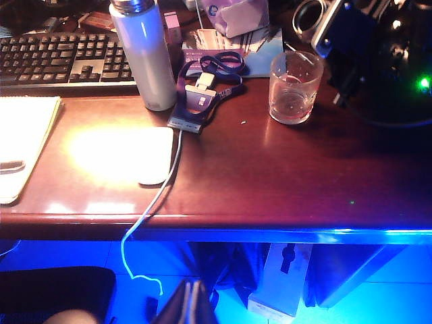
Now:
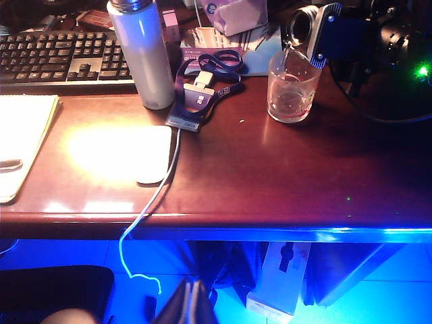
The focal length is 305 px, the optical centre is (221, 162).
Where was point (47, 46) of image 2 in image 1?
[49, 48]
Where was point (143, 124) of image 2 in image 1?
[144, 125]
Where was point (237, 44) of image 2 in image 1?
[238, 46]
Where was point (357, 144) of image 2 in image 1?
[358, 145]
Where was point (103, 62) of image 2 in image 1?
[105, 64]
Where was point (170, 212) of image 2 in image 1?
[172, 214]
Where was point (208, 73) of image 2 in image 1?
[209, 75]
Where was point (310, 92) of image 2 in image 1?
[312, 93]
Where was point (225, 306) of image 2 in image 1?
[227, 307]
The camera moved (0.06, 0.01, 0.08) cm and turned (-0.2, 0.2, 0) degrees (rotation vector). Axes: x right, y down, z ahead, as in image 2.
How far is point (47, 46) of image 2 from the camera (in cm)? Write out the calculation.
Same point in image 1: (49, 48)
Lens distortion: small
Corrected for the turn = (49, 48) rotated by (0.2, -0.2, 0) degrees = (47, 47)
Parallax in y = 47 - 46 = 1 px, too small to triangulate
Estimated depth: about 59.7 cm
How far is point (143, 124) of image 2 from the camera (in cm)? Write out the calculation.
Same point in image 1: (144, 125)
Lens distortion: small
Corrected for the turn = (144, 125) rotated by (0.2, -0.2, 0) degrees = (143, 124)
Parallax in x = 143 - 143 = 0 px, too small to triangulate
Estimated depth: about 52.2 cm
